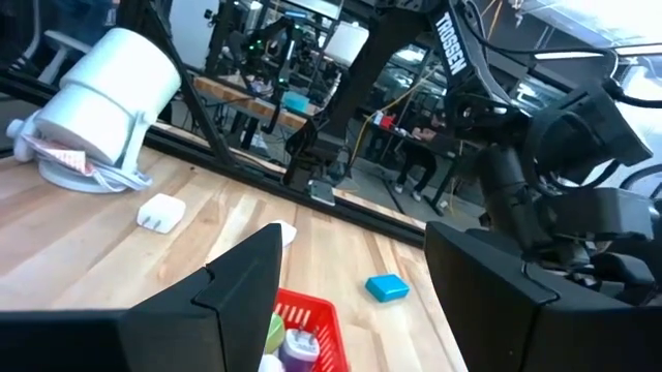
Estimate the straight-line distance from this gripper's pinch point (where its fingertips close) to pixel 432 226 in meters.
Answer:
0.022

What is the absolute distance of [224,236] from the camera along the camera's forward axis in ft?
1.490

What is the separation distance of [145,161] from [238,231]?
0.732 ft

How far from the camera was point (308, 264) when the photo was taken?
47.6 centimetres

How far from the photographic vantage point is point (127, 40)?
41.3 cm

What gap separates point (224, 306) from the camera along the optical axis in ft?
0.206

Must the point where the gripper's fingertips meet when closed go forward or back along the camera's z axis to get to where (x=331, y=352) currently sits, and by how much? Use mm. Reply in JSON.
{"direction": "forward", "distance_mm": 160}

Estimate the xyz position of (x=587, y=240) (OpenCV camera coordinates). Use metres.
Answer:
(0.187, 0.042, 0.243)

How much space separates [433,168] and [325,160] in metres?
3.878

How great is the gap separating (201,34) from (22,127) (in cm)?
252.0

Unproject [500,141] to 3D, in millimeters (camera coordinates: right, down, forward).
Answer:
(165, -40, 325)

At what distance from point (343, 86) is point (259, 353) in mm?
531

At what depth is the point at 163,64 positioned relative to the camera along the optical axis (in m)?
0.437

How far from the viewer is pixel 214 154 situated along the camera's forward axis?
2.087 ft

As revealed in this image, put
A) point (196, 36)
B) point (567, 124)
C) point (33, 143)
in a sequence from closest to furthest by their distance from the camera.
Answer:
1. point (567, 124)
2. point (33, 143)
3. point (196, 36)

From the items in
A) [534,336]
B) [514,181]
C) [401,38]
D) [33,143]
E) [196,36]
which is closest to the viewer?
[534,336]

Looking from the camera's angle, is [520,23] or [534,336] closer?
[534,336]

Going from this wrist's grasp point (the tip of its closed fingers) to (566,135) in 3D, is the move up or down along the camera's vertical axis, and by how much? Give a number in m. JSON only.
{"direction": "up", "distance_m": 0.057}

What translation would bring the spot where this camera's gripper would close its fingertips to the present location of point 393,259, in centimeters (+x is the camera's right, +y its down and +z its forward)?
(10.3, 11.9, 49.2)

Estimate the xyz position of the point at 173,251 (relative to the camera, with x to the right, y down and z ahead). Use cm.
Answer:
(-17.8, 7.9, 38.3)

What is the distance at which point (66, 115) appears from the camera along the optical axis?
0.373 m

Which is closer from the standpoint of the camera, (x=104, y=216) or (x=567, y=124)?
(x=567, y=124)

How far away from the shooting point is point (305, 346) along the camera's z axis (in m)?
0.275

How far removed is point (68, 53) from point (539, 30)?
4699 millimetres

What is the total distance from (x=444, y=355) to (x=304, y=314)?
209mm

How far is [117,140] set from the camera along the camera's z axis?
408 millimetres

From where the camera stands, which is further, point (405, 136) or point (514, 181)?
point (405, 136)
